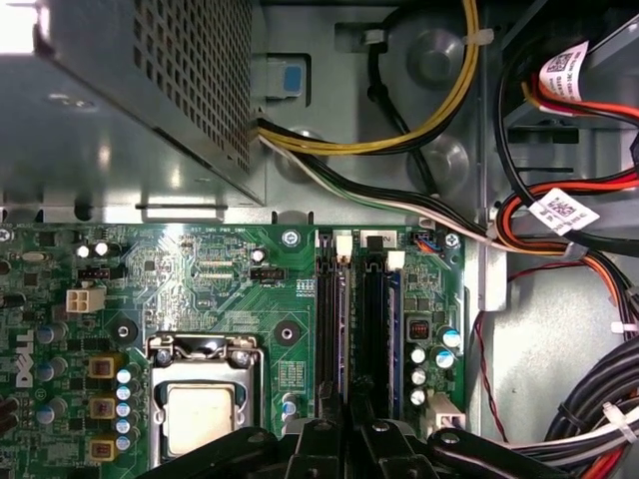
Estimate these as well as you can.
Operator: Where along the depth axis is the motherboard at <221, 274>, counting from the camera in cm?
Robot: 18.0 cm
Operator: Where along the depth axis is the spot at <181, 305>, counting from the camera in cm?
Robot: 18.0 cm
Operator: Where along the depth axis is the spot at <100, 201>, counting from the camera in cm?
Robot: 17.1 cm
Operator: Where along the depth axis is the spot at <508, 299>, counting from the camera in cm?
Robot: 19.3 cm
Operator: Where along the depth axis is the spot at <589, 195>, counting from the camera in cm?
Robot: 12.8 cm
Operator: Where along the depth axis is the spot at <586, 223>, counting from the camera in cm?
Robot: 10.4 cm
